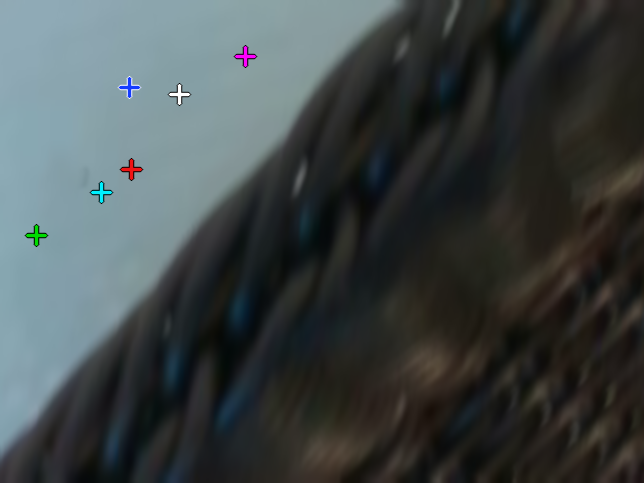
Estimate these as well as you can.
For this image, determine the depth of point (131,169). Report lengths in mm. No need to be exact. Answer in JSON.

{"value_mm": 208}

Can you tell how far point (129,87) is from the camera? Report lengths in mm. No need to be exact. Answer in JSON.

{"value_mm": 207}

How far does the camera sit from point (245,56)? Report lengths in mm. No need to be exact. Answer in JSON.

{"value_mm": 206}

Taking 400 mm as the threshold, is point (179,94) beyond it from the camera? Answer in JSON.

{"value": false}

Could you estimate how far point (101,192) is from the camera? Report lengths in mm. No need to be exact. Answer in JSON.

{"value_mm": 208}

